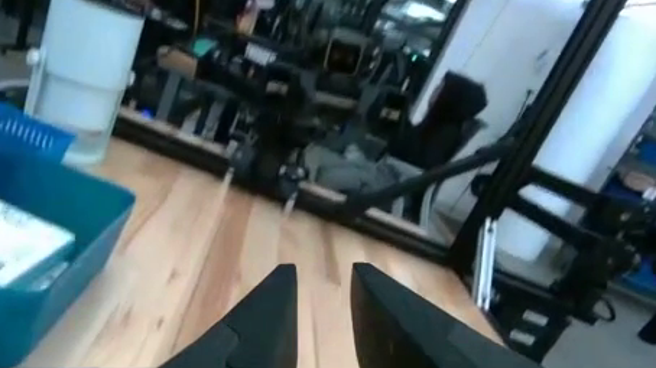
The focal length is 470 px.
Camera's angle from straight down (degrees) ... 76
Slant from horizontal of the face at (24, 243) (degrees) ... 1
